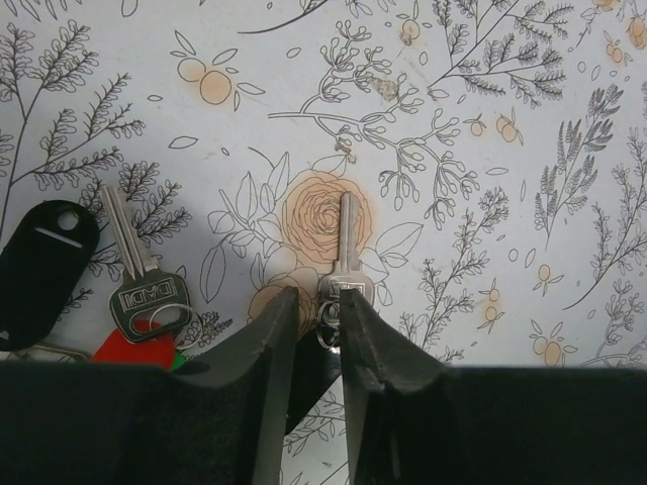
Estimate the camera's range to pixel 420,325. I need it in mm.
173
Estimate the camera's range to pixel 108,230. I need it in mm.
131
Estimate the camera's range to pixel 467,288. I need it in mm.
183
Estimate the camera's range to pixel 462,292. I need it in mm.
181
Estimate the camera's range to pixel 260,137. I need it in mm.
150
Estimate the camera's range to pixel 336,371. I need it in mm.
154
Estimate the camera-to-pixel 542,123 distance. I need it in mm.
203
